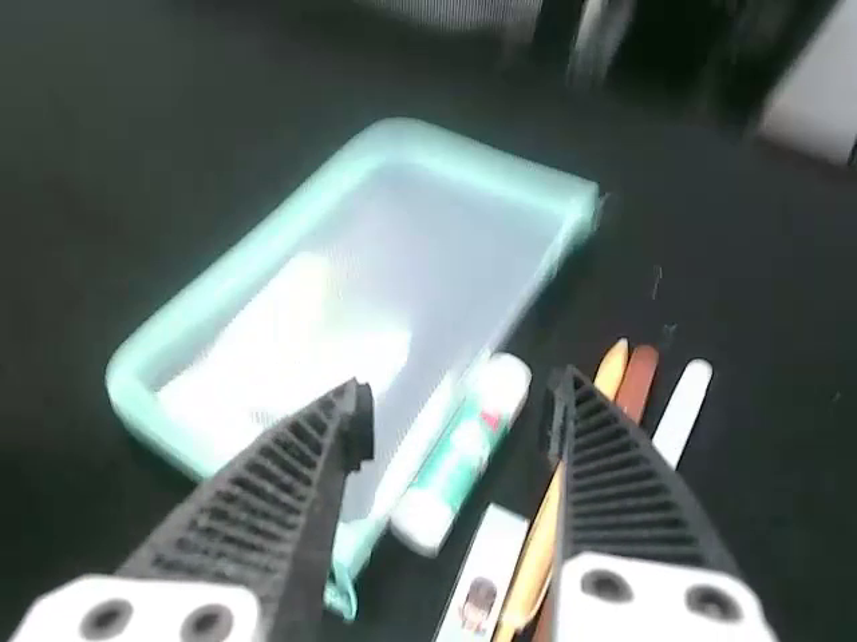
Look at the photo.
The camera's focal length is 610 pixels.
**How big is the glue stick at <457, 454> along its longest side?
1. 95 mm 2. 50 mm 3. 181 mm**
1. 95 mm

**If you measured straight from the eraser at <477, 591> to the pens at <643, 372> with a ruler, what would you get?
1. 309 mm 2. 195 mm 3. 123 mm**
3. 123 mm

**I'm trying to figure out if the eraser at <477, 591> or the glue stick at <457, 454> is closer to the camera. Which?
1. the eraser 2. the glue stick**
1. the eraser

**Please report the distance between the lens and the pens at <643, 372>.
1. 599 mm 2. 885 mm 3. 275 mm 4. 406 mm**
3. 275 mm

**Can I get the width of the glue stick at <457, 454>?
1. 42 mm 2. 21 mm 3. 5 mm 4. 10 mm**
2. 21 mm

